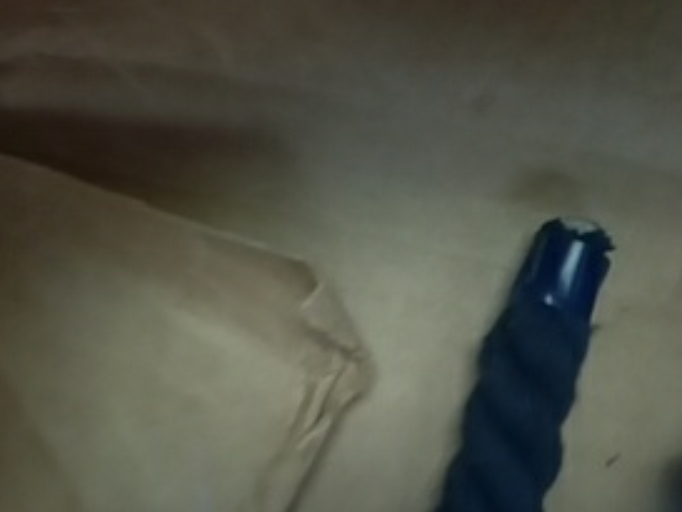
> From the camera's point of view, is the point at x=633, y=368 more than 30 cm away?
No
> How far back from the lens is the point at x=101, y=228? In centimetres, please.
From where the picture was taken, the point at x=101, y=228 is about 13.5 cm away.
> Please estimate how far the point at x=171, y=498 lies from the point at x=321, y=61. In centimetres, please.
As the crow flies, the point at x=171, y=498 to the point at x=321, y=61 is 7.4 cm.
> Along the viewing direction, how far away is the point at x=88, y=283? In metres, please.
In this image, the depth of the point at x=88, y=283 is roughly 0.135 m.
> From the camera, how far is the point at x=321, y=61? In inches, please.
The camera is separated from the point at x=321, y=61 by 5.2 in.
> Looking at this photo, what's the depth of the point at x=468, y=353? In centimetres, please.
Looking through the camera, the point at x=468, y=353 is about 13.5 cm away.
